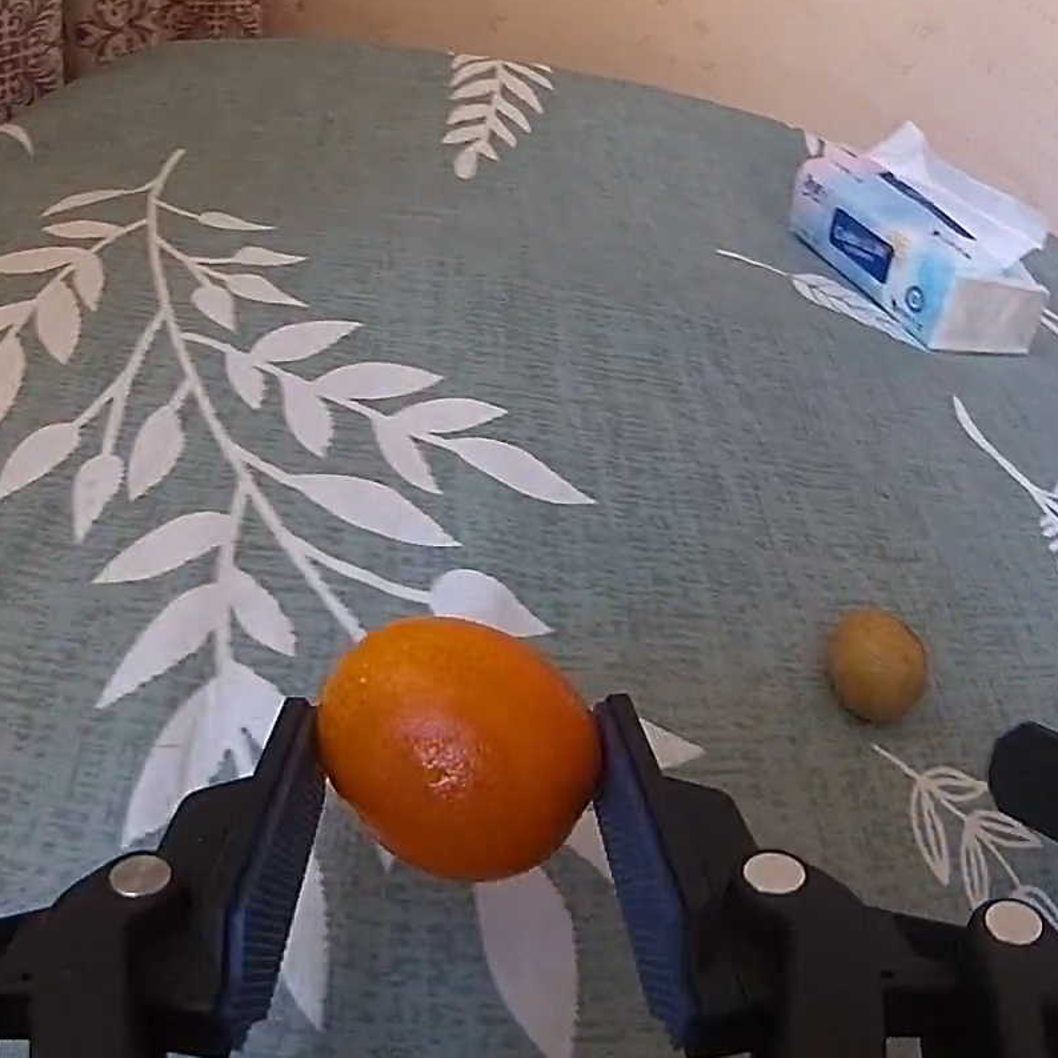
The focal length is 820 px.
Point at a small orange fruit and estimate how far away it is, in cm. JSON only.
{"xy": [453, 738], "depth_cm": 10.4}
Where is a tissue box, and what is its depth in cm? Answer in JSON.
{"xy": [882, 233], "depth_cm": 34.1}
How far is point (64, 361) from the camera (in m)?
0.228
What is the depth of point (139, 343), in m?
0.243
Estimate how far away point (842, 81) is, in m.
0.958
